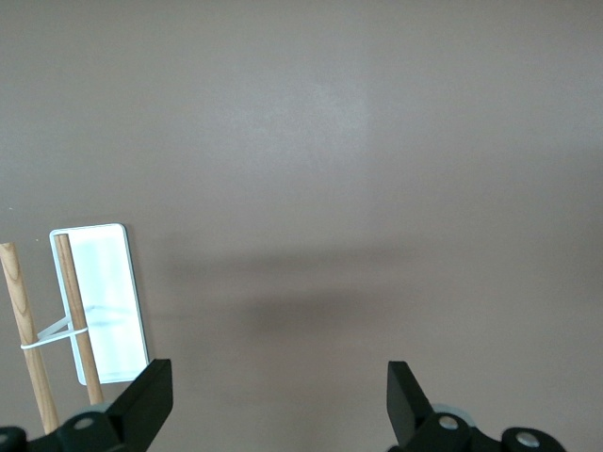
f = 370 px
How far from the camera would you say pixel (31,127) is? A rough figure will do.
0.50 meters
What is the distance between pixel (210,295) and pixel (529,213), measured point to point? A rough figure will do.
0.48 meters
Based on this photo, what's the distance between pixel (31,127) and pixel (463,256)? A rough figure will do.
0.64 meters
